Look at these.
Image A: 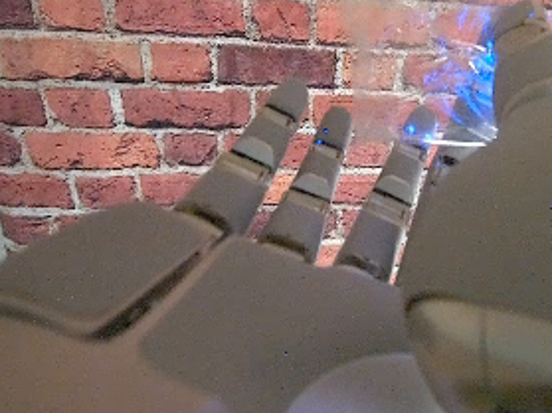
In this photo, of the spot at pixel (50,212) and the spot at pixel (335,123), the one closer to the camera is the spot at pixel (335,123).
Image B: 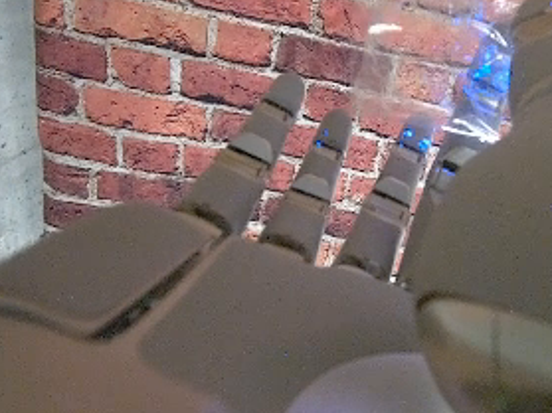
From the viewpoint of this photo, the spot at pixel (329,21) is 26 inches away.
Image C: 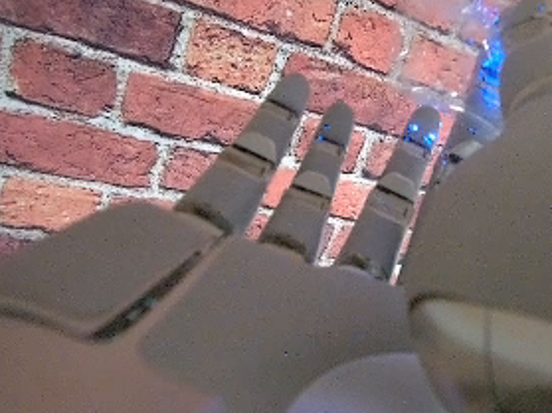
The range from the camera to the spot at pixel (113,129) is 21 inches.
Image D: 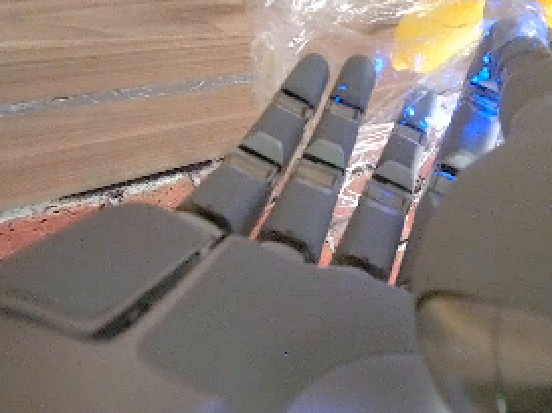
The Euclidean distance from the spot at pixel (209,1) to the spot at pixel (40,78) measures 4 inches.
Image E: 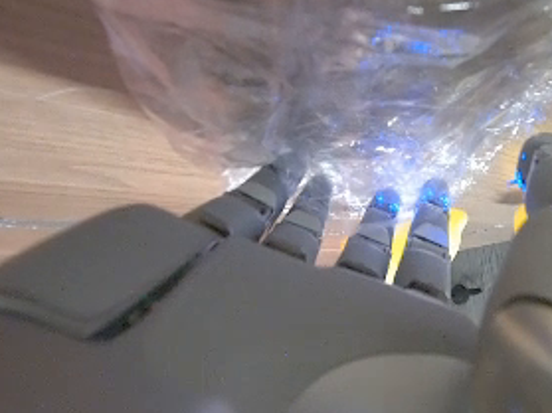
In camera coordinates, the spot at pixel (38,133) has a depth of 7 inches.
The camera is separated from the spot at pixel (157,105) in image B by 31 inches.
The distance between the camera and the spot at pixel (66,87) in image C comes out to 19 inches.
